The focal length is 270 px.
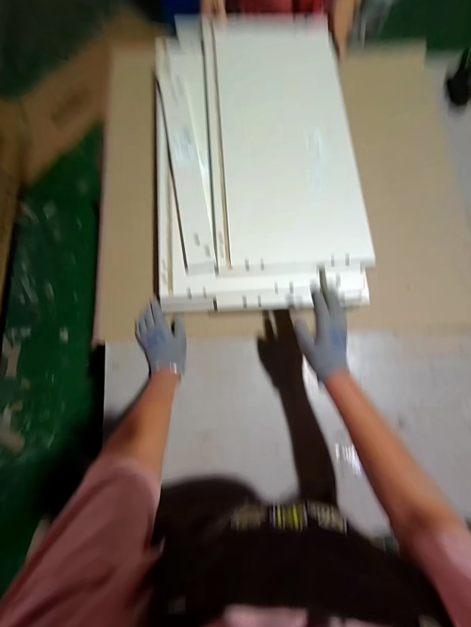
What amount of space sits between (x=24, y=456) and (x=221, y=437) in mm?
1210

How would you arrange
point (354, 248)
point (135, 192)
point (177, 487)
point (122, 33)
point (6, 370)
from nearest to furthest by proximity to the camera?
point (177, 487)
point (354, 248)
point (135, 192)
point (6, 370)
point (122, 33)

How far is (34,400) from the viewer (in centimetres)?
126.3

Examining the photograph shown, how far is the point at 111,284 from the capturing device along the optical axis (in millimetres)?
613

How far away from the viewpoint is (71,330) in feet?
4.402

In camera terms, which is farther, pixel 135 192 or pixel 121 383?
pixel 135 192

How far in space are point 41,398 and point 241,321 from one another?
118.3 cm

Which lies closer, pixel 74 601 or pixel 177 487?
pixel 74 601

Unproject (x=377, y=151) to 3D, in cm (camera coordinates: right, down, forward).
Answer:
(47.7, -54.3, 91.0)

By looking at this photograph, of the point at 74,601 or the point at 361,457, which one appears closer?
the point at 74,601

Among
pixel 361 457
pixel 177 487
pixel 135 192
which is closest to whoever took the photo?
pixel 361 457

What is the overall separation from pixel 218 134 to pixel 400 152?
2.003ft

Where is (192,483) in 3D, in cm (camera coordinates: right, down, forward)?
(-8.4, 33.0, 52.6)

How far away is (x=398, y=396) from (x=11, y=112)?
2.005 metres

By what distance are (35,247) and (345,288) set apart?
60.52 inches

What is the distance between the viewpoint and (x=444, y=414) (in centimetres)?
58.1

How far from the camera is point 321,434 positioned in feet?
1.854

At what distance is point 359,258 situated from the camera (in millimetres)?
579

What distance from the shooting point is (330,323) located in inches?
17.96

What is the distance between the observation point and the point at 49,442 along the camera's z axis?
125.6 cm

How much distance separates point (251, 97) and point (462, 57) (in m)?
0.657

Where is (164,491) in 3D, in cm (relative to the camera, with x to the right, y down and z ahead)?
(-13.2, 32.9, 50.1)

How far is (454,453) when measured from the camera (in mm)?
560
